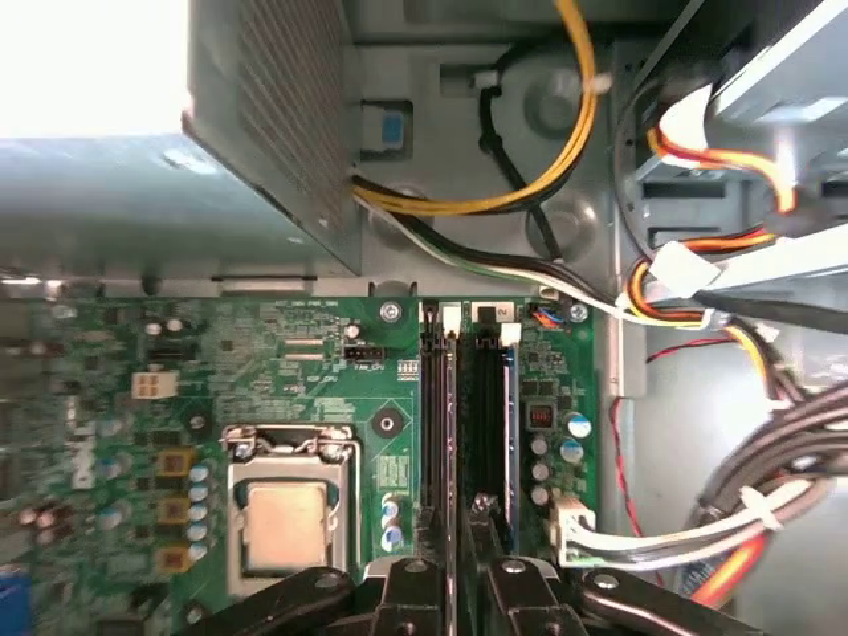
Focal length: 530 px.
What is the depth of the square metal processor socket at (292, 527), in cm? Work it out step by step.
Actual span: about 3.1 cm
Endpoints: (245, 527), (326, 527)
Span in pixels = 326 - 245 = 81 px
Distance = focal length * actual span / span in pixels = 530 * 3.1 / 81 = 20.3 cm
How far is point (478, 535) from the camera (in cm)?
12.5
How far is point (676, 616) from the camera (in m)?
0.086
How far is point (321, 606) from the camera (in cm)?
9.7
